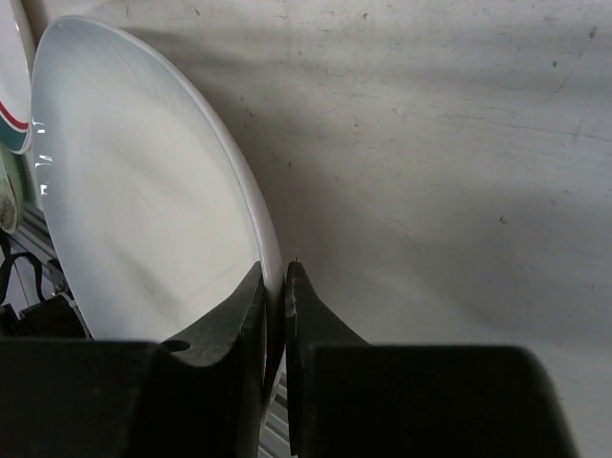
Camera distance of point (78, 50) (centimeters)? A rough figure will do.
Estimated at 22 cm.
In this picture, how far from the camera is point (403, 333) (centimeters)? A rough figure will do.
Somewhere near 18 cm.
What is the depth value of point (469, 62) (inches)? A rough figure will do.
Maybe 5 in.
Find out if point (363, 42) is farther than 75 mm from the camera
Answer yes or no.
yes
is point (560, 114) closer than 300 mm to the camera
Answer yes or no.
yes
